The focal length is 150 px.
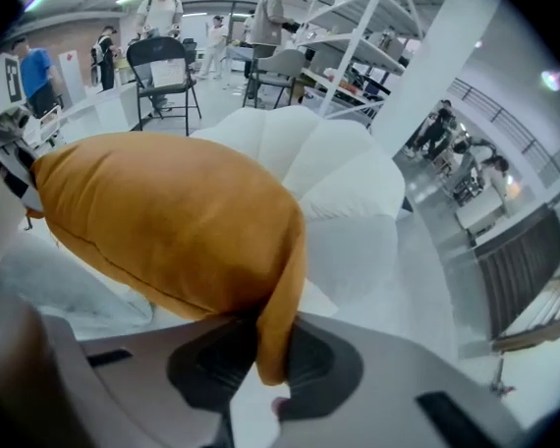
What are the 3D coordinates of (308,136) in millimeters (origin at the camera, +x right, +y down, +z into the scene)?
(114, -353, 552)

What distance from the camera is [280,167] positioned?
618 mm

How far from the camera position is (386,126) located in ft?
3.000

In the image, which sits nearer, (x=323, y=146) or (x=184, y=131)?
(x=323, y=146)

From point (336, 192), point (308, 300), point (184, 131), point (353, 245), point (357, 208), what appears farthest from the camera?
point (184, 131)

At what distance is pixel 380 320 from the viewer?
669mm

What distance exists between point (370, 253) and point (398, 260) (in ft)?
3.036

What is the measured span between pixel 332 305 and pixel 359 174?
375mm

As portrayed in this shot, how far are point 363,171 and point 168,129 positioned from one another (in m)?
1.553

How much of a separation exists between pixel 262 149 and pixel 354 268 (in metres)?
0.573

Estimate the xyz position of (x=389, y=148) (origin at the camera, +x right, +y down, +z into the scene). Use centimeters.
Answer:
(92.1, -64.3, 104.2)

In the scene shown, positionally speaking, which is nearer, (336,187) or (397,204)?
(397,204)

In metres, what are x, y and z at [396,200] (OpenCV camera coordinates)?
(0.320, -0.068, 0.354)

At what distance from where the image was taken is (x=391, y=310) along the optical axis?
2.346 feet

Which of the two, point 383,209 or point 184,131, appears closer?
point 383,209

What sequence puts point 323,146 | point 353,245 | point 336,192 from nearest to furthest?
point 353,245, point 336,192, point 323,146

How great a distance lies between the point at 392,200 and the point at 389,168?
10.8cm

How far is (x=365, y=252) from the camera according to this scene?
12.67 inches

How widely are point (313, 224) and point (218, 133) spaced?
1.778 feet

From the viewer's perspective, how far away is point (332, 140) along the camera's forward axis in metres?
0.494

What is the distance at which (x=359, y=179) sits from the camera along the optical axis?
0.414 metres

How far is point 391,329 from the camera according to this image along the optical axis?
648 millimetres

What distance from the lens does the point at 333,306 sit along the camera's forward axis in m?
0.289
